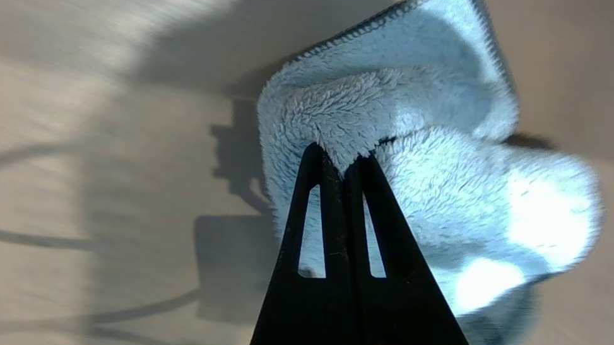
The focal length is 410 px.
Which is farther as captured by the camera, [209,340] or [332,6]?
[209,340]

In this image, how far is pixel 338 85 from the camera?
143 millimetres

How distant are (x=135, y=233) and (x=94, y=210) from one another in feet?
0.066

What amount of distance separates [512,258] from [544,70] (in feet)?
0.280

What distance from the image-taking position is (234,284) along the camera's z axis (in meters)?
0.203

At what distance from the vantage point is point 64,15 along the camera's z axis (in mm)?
154

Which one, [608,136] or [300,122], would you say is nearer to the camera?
[300,122]

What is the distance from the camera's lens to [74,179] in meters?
0.177

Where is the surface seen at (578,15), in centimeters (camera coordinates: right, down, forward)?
(11.3, -6.6, 17.1)

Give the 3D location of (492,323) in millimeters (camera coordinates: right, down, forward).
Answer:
(100, 82, 222)

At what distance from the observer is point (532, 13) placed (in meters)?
0.169

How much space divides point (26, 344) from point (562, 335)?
288 millimetres

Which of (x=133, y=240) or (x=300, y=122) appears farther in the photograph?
(x=133, y=240)

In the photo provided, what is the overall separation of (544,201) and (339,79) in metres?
0.107

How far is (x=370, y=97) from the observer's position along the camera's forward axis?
14.2 cm

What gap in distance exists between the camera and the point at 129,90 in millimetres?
166

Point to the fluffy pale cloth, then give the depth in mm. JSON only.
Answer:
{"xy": [433, 192], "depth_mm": 160}

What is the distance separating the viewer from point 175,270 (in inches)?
7.77
